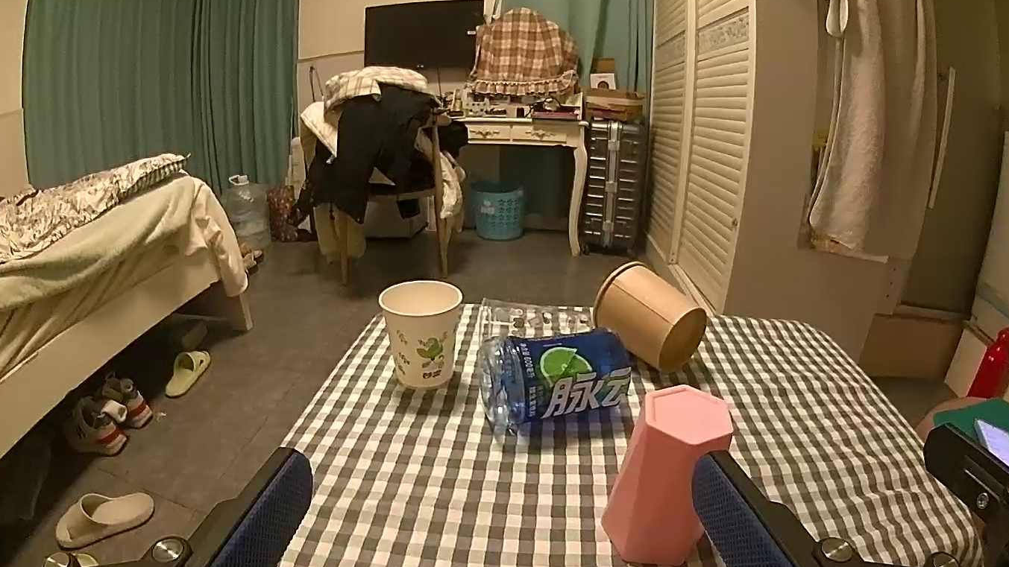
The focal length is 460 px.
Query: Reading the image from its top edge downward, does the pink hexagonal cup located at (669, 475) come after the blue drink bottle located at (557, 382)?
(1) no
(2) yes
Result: (2) yes
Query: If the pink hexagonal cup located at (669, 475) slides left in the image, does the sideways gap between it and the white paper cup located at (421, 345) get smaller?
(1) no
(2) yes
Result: (2) yes
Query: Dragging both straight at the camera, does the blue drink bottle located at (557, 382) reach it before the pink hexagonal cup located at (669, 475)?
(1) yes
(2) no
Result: (2) no
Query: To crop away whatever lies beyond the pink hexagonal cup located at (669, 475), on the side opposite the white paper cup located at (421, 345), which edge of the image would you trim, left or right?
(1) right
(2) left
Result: (1) right
